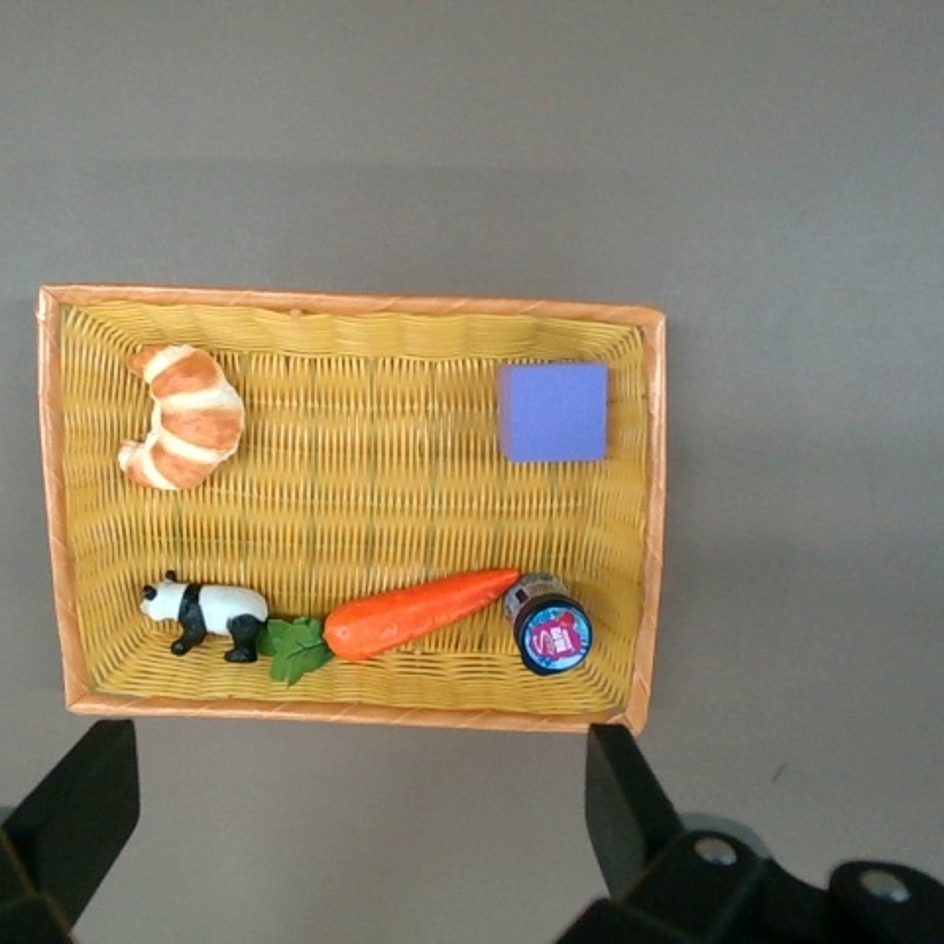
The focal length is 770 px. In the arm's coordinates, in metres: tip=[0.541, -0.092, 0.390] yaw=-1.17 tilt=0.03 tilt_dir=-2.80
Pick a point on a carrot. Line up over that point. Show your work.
Carrot: at (421, 612)
Spot straight below the gripper: (396, 503)
Offset right in the image: about 0.016 m
Offset up in the image: about -0.074 m
Image right, in the arm's axes = (cos(yaw), sin(yaw)) = (cos(-1.17), sin(-1.17)) = (0.390, -0.921)
Image up, in the arm's axes = (-sin(yaw), cos(yaw)) = (0.921, 0.390)
Move = offset right * image right + offset up * image up = 0.016 * (0.390, -0.921) + (-0.074) * (0.921, 0.390) = (-0.062, -0.044) m
Goal = tip + move = (0.541, -0.092) + (-0.062, -0.044) = (0.479, -0.136) m
Length of the move = sqrt((-0.062)^2 + (-0.044)^2) = 0.076 m
Lined up before the move (within 0.02 m)? 0.076 >= 0.02, so no
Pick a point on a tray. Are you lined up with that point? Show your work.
Tray: at (366, 689)
Spot straight below the gripper: (396, 503)
Offset right in the image: about -0.023 m
Offset up in the image: about -0.126 m
Image right, in the arm's axes = (cos(yaw), sin(yaw)) = (cos(-1.17), sin(-1.17)) = (0.390, -0.921)
Image up, in the arm's axes = (-sin(yaw), cos(yaw)) = (0.921, 0.390)
Move = offset right * image right + offset up * image up = -0.023 * (0.390, -0.921) + (-0.126) * (0.921, 0.390) = (-0.125, -0.028) m
Goal = tip + move = (0.541, -0.092) + (-0.125, -0.028) = (0.416, -0.120) m
Length of the move = sqrt((-0.125)^2 + (-0.028)^2) = 0.128 m
Lined up (within 0.02 m)? 0.128 >= 0.02, so no
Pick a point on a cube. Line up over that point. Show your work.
Cube: at (555, 413)
Spot straight below the gripper: (396, 503)
Offset right in the image: about 0.103 m
Offset up in the image: about 0.064 m
Image right, in the arm's axes = (cos(yaw), sin(yaw)) = (cos(-1.17), sin(-1.17)) = (0.390, -0.921)
Image up, in the arm's axes = (-sin(yaw), cos(yaw)) = (0.921, 0.390)
Move = offset right * image right + offset up * image up = 0.103 * (0.390, -0.921) + 0.064 * (0.921, 0.390) = (0.099, -0.070) m
Goal = tip + move = (0.541, -0.092) + (0.099, -0.070) = (0.640, -0.162) m
Length of the move = sqrt(0.099^2 + (-0.070)^2) = 0.121 m
Lined up before the move (within 0.02 m)? 0.121 >= 0.02, so no
